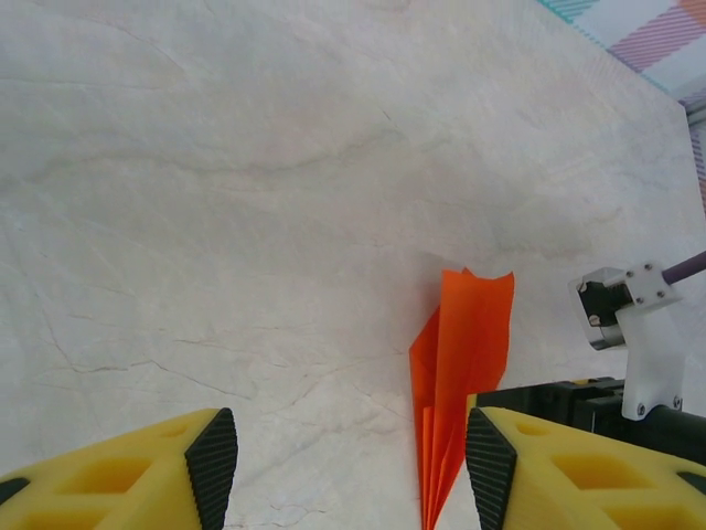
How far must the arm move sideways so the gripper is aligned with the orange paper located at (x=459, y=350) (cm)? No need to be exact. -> Right: 9 cm.
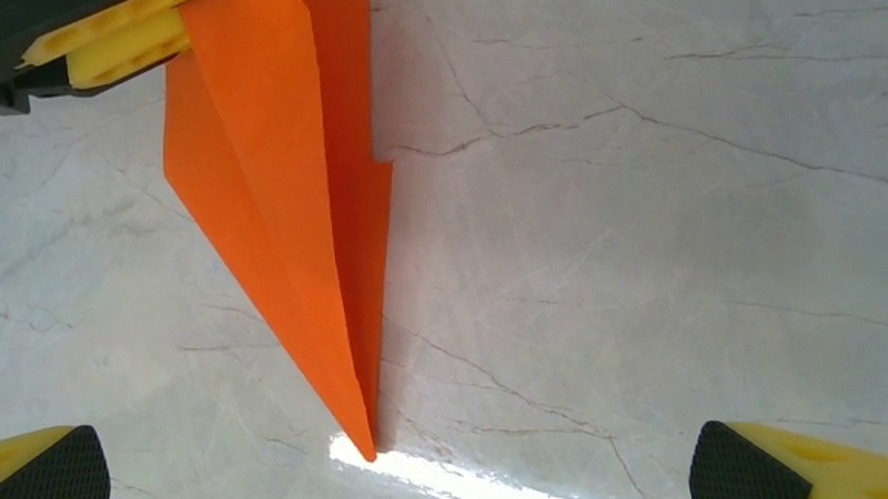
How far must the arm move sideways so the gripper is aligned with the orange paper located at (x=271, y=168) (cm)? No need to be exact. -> Left: 4 cm.
